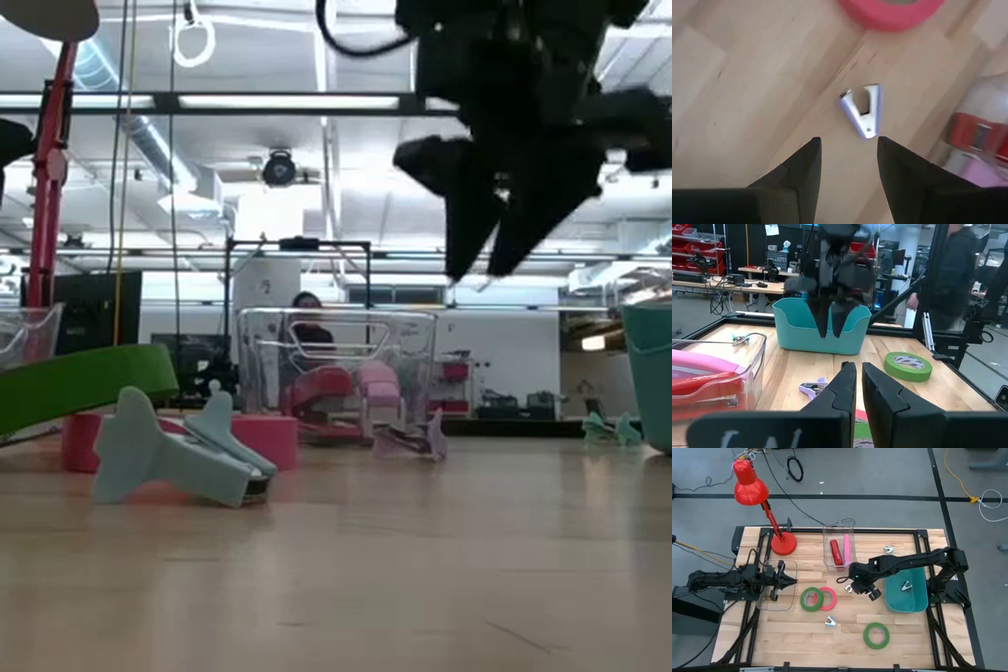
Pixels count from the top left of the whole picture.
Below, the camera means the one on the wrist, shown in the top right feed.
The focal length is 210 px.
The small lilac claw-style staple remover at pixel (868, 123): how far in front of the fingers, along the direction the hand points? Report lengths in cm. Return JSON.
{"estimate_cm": 9.7}
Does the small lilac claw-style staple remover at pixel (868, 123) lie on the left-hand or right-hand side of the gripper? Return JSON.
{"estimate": "right"}
